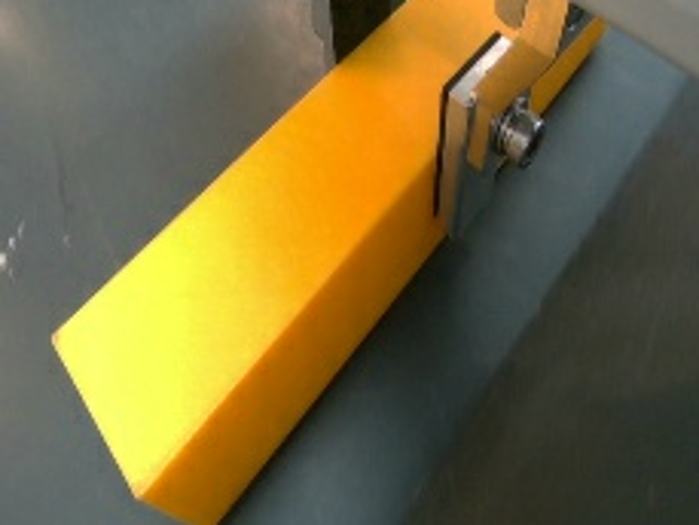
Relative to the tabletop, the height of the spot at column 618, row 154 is 0.0 cm.
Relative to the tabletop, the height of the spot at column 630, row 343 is 3.3 cm.
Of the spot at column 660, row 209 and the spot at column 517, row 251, the spot at column 517, row 251 is lower.
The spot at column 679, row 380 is 4.3 cm above the tabletop.
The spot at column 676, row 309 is 3.7 cm above the tabletop.
